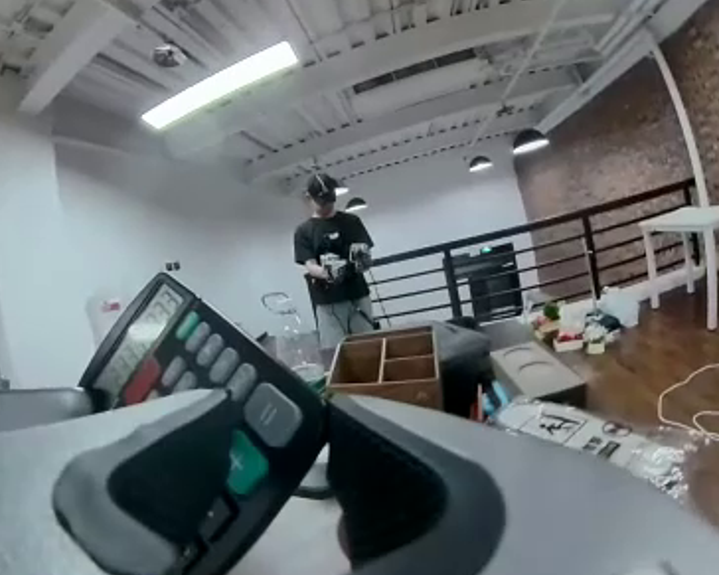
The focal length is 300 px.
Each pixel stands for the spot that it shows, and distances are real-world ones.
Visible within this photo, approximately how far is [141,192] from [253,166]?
7.821ft

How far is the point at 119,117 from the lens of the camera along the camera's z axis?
2.028 m

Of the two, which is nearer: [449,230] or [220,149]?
[220,149]

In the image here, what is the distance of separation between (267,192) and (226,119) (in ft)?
8.081

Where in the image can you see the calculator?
[196,344]

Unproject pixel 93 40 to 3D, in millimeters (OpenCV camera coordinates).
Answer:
(-1362, -1349, 860)

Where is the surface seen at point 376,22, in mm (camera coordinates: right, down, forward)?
(285, -2256, 2066)

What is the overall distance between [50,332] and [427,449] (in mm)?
2343

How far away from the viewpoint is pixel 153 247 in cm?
251.3

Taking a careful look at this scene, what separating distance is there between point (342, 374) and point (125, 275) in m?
2.608

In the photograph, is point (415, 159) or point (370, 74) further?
point (415, 159)

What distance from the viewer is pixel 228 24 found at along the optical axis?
5.064 feet

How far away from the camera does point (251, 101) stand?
2564mm

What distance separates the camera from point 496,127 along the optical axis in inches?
200.56

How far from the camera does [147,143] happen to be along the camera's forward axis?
2410mm

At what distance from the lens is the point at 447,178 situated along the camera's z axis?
568.2 cm

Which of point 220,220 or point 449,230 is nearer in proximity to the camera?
point 220,220

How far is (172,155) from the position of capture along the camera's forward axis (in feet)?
9.179
